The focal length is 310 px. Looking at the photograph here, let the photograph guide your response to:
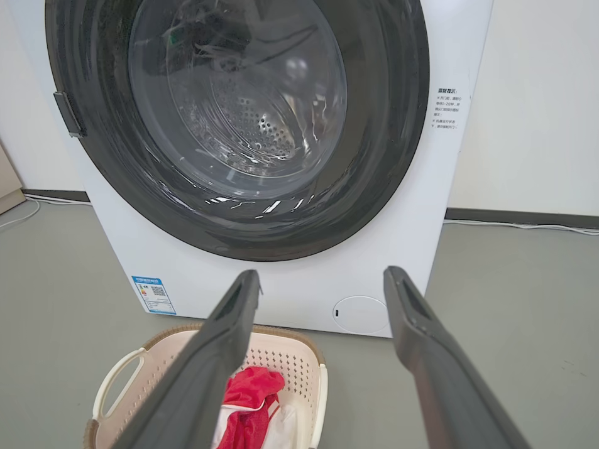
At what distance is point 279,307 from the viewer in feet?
1.997

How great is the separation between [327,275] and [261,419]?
0.786ft

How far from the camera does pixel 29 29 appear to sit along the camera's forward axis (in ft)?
1.336

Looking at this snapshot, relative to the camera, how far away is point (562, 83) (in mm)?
663

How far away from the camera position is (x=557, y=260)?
75.8 cm

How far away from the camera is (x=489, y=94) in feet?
2.341

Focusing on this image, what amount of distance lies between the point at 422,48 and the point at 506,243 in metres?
0.723

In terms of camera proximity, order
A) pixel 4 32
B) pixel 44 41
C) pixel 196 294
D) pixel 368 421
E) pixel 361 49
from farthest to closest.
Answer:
pixel 4 32
pixel 196 294
pixel 368 421
pixel 44 41
pixel 361 49

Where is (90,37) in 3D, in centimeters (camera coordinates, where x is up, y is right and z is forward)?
(23.6, -26.4, 39.3)

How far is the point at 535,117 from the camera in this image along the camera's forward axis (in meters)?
0.716

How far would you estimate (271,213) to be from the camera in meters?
0.486

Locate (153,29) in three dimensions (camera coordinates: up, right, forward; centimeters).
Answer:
(25.5, -19.1, 40.8)

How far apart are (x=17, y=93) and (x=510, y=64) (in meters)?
1.387

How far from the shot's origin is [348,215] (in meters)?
0.446

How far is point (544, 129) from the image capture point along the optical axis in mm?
725

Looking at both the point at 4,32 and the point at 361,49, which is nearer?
the point at 361,49

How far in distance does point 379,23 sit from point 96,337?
80.8cm

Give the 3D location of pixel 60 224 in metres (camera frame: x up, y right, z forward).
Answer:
(-0.001, -0.864, 1.146)

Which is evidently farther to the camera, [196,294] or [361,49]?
[196,294]

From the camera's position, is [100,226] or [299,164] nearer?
[299,164]

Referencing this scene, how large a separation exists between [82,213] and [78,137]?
35.65 inches

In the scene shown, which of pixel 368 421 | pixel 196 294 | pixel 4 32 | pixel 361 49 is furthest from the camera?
pixel 4 32

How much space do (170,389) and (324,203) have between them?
398 mm
